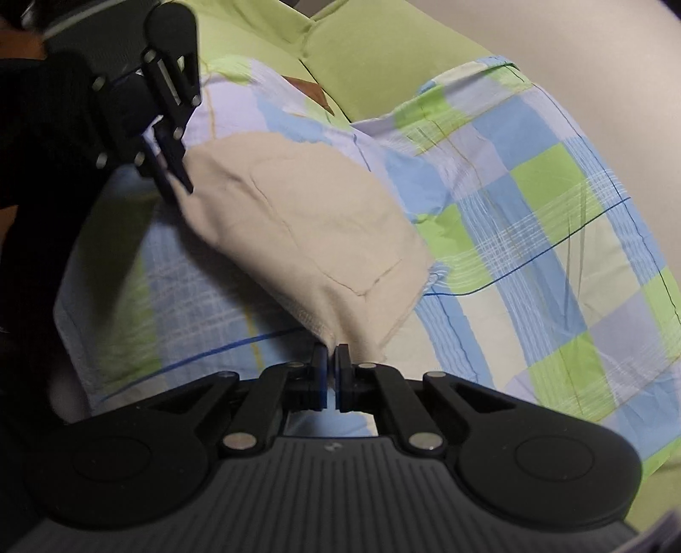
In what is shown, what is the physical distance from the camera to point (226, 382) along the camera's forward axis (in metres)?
0.080

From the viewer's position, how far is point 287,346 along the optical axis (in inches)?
7.98

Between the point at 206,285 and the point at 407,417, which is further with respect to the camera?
the point at 206,285

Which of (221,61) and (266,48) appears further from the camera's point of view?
(266,48)

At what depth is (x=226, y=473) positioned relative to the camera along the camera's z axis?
46 mm

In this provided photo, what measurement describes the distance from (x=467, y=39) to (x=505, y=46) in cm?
27.8

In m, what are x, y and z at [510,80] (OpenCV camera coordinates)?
(0.422, -0.458, 0.561)

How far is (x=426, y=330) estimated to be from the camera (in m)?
0.334

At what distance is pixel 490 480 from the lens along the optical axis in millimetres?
41

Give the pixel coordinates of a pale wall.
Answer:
[595,51]

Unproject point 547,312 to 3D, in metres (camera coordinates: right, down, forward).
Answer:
(0.396, 0.072, 0.481)

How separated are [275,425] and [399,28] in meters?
1.100

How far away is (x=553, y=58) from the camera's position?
67.9cm

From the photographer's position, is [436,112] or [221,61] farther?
[436,112]

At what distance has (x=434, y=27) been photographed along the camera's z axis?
0.725 metres

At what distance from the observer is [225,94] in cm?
31.5

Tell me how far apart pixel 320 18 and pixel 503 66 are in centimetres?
83.1

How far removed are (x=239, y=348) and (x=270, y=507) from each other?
16.1 centimetres
